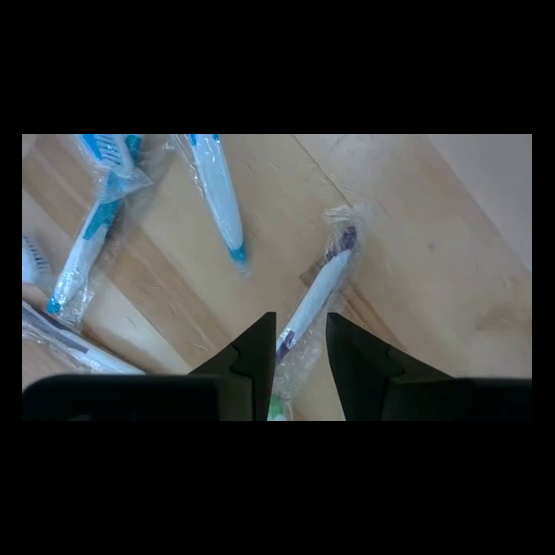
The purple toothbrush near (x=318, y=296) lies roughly 32 millimeters from the fingertips.
